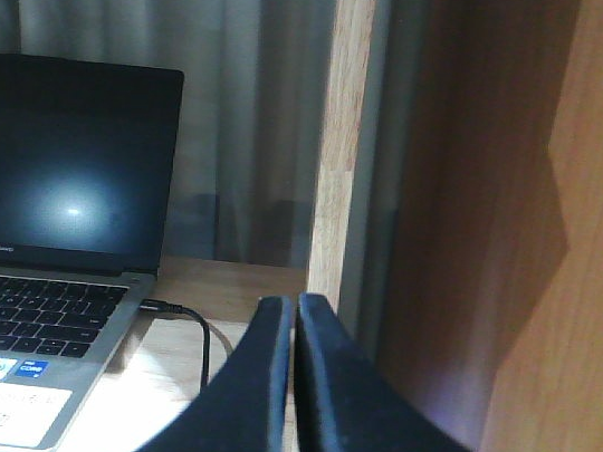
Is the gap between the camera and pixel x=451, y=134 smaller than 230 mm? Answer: no
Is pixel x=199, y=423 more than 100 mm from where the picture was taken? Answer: no
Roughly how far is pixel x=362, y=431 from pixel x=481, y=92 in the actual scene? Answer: 486 mm
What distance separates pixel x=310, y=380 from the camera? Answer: 92 mm
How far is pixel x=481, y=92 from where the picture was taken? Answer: 507 mm
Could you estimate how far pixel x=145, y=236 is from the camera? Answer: 564 mm
